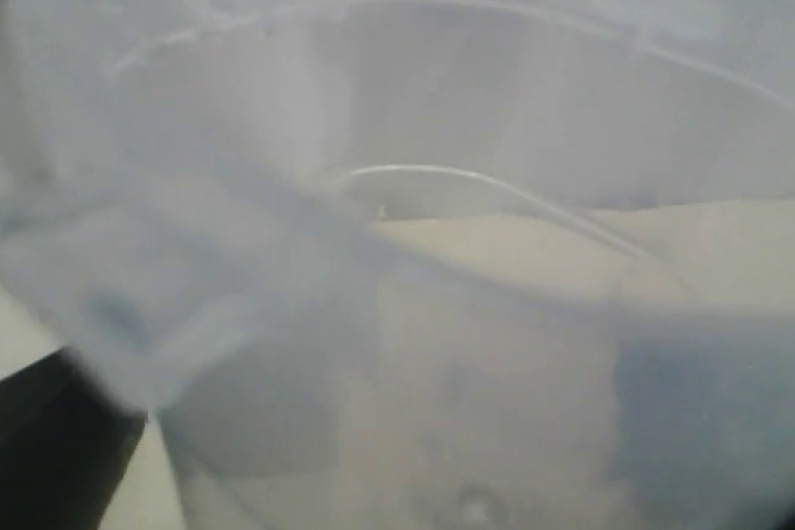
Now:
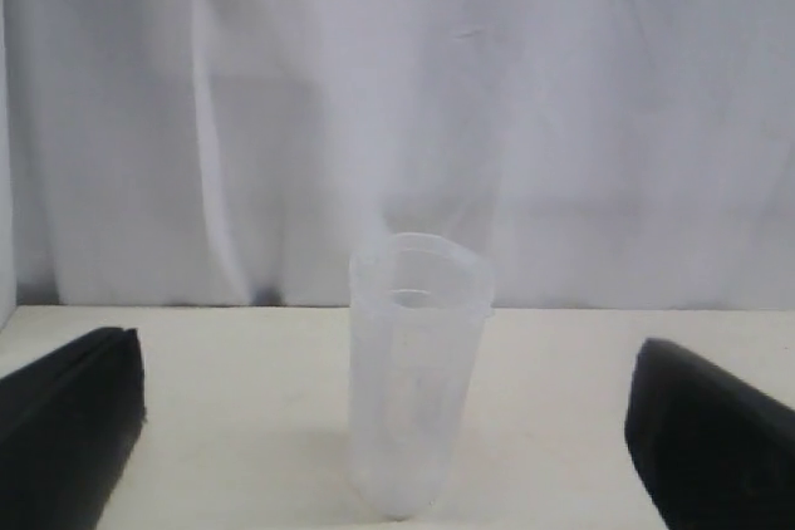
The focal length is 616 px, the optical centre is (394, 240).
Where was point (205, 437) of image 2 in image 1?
out of view
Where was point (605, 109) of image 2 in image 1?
out of view
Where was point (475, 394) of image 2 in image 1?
[519, 391]
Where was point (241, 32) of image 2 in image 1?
out of view
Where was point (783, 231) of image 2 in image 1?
out of view
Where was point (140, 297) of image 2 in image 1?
out of view
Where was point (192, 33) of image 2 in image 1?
out of view
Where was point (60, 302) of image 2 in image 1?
out of view
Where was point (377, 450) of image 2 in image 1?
out of view
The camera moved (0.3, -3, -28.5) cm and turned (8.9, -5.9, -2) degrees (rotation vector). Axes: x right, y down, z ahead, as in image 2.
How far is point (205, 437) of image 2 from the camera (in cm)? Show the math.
Match in image 1: out of view, so can't triangulate
Depth by eye ≈ 44.7 cm
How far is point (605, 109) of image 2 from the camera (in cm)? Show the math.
Match in image 1: out of view, so can't triangulate
Depth by eye ≈ 51.8 cm
